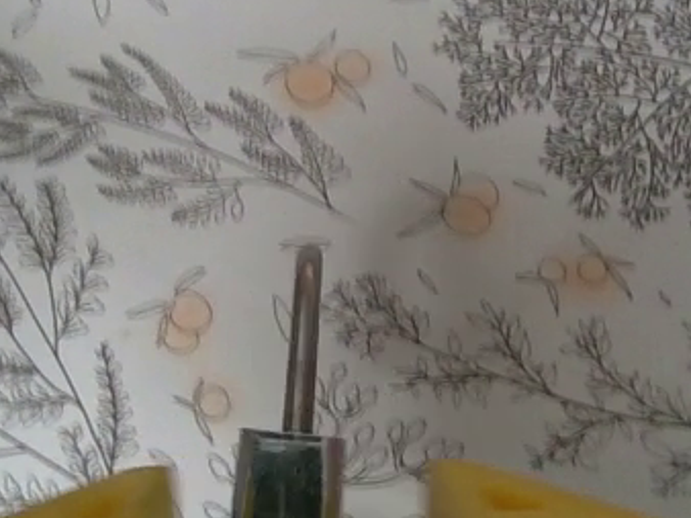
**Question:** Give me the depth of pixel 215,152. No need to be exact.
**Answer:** 0.18 metres

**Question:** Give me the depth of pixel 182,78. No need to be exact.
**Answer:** 0.19 metres

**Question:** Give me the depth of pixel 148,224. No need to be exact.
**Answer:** 0.18 metres

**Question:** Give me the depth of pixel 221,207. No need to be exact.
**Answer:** 0.18 metres

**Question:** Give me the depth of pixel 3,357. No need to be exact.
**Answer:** 0.17 metres

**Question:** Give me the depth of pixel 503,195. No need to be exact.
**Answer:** 0.19 metres

